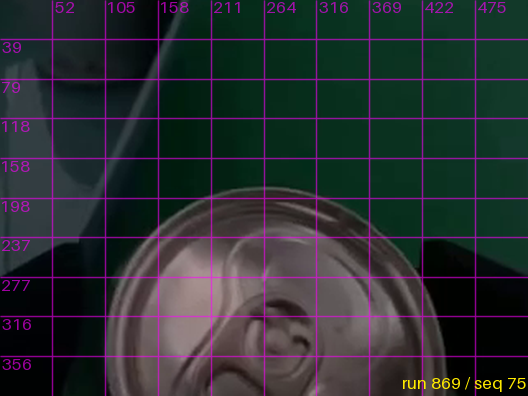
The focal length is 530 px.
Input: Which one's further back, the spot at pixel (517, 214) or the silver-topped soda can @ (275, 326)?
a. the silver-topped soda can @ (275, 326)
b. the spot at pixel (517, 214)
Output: b. the spot at pixel (517, 214)
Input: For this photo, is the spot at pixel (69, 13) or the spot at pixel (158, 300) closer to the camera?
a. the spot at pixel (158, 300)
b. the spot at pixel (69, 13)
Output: a. the spot at pixel (158, 300)
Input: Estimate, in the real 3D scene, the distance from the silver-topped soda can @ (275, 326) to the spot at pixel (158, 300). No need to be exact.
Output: 2 cm
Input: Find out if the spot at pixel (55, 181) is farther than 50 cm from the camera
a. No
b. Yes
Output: a. No
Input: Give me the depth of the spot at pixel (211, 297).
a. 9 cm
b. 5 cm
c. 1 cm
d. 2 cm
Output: a. 9 cm
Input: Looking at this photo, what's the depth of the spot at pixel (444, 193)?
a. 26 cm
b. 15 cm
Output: a. 26 cm
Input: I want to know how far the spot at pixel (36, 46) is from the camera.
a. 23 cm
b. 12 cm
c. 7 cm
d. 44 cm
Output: a. 23 cm
